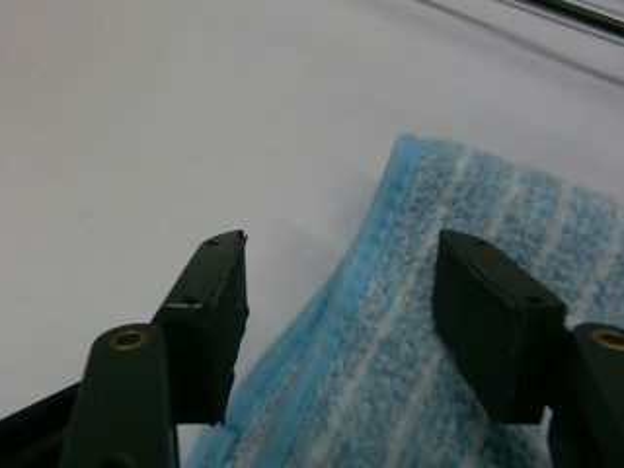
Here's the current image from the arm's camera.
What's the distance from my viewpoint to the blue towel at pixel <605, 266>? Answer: 97 mm
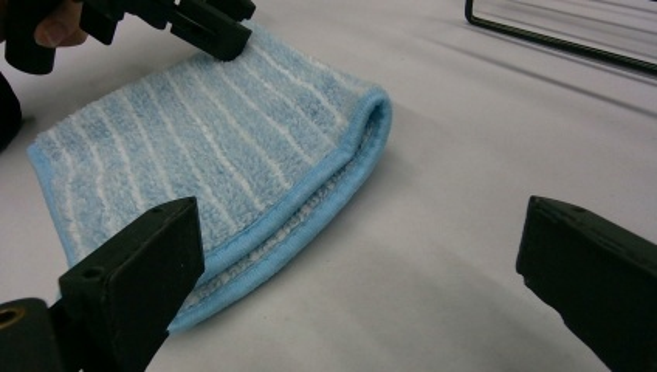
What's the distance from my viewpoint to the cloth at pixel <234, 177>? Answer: 147 mm
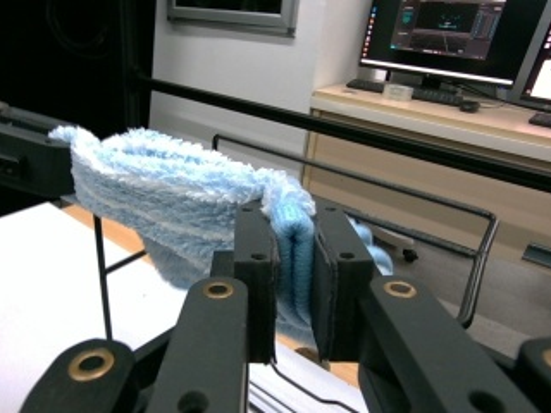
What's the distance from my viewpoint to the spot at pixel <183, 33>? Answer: 1621 mm
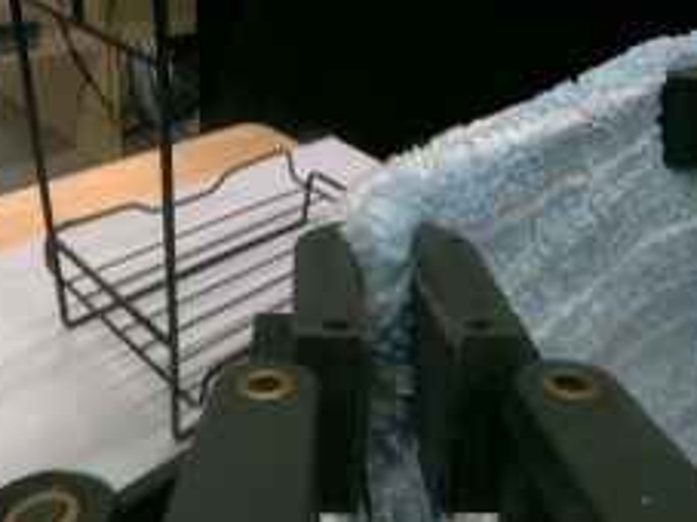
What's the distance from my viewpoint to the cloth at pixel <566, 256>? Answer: 145 mm
